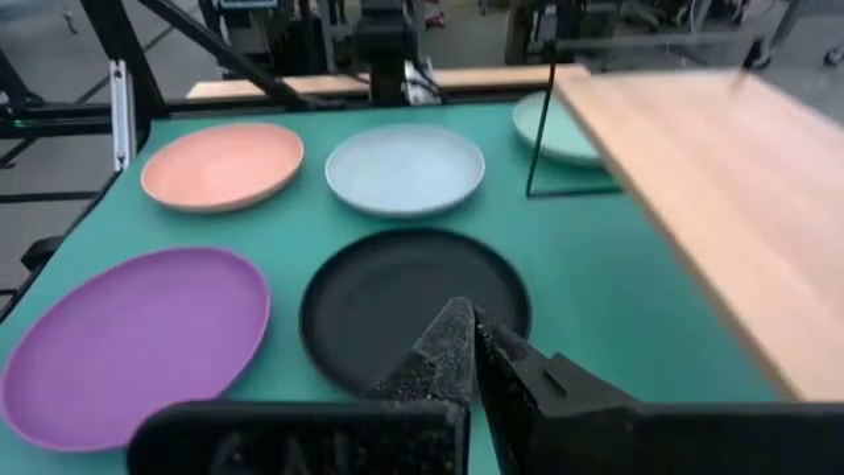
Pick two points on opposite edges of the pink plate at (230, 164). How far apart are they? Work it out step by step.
Actual size ≈ 19.5 cm
Edges: (142, 176), (302, 160)
Size in the image = √((302 − 142)² + (176 − 160)²) = 161 px
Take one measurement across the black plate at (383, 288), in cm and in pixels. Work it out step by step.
Actual size ≈ 19.7 cm
Edges: (303, 337), (506, 263)
Size in the image = √((506 − 303)² + (337 − 263)²) = 216 px
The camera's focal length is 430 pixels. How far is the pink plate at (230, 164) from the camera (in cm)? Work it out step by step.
Depth = focal length × actual size / size in the image = 430 × 19.5 / 161 = 52.1 cm
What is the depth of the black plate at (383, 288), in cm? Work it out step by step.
Depth = focal length × actual size / size in the image = 430 × 19.7 / 216 = 39.2 cm
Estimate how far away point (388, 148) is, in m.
0.585
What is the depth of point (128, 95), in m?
0.601
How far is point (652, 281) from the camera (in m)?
0.420
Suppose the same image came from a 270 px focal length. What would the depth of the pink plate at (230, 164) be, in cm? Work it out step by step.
Depth = focal length × actual size / size in the image = 270 × 19.5 / 161 = 32.7 cm
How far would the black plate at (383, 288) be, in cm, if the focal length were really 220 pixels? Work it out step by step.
Depth = focal length × actual size / size in the image = 220 × 19.7 / 216 = 20.1 cm
